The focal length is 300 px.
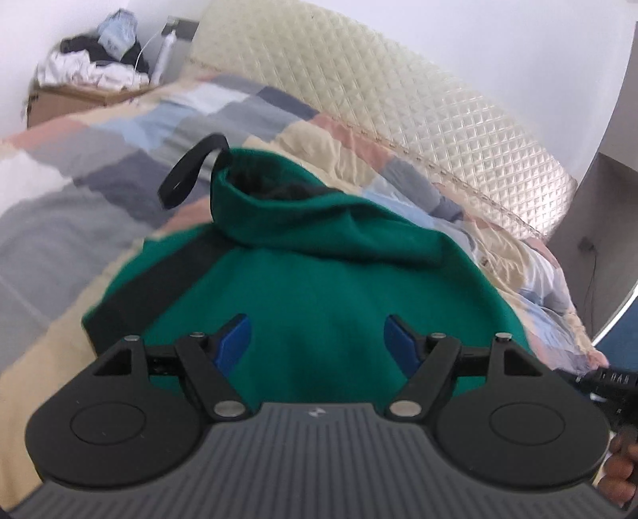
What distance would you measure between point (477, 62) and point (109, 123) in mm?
1277

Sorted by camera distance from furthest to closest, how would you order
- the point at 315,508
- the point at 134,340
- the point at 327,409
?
the point at 134,340 > the point at 327,409 > the point at 315,508

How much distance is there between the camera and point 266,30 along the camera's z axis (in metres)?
0.800

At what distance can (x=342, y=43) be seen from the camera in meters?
0.833

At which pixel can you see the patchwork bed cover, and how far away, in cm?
(100, 160), 36.8 cm

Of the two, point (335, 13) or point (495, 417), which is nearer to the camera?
point (495, 417)

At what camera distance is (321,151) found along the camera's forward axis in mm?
649

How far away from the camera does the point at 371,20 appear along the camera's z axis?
845mm

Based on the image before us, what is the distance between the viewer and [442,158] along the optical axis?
39.98 inches

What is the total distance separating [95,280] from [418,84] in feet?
3.546

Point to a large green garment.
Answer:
(319, 280)

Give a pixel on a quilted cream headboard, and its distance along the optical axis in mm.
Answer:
(399,92), 913 mm

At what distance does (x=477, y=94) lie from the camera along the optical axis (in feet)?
2.966

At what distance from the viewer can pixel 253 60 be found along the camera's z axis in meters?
0.850

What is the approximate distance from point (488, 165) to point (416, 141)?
33.3 centimetres

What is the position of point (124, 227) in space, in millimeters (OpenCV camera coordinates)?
(-233, -33, 299)

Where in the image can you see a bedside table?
(72, 100)

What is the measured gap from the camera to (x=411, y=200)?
2.118ft

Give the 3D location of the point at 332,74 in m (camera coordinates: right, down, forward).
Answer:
(0.043, -0.614, 0.884)

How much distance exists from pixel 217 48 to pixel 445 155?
92.1 cm

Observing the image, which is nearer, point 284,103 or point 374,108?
point 284,103
